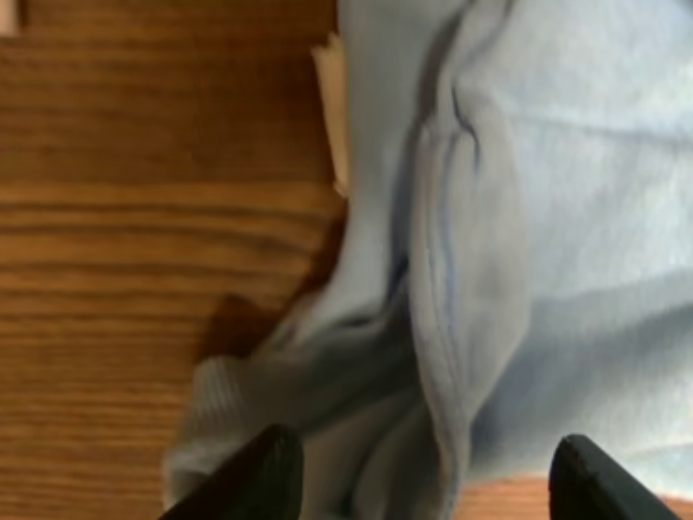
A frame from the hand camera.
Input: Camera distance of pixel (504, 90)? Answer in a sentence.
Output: Measured from the camera, pixel (504, 90) is 11.9 centimeters away.
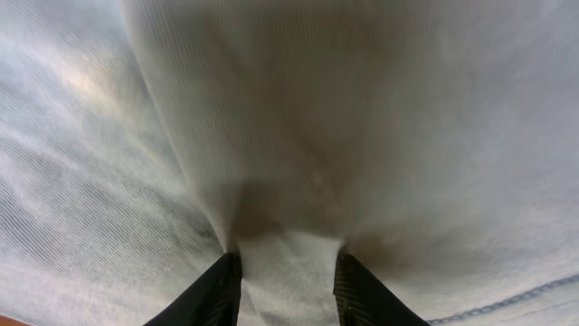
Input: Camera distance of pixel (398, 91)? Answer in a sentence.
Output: Measured from the camera, pixel (398, 91) is 7.8 centimeters away.
